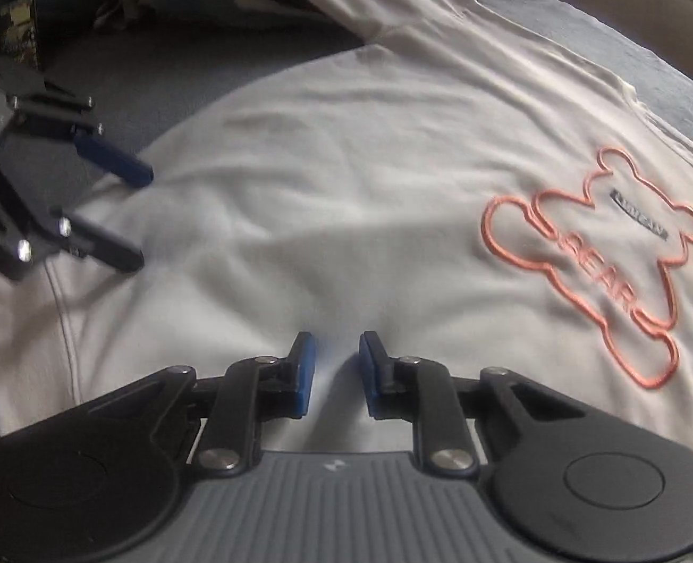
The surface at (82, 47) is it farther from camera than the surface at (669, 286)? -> yes
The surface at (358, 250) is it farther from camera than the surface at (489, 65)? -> no
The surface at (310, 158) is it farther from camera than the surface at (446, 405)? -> yes
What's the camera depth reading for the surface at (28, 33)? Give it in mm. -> 370 millimeters
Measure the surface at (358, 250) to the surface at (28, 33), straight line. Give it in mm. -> 640 millimeters
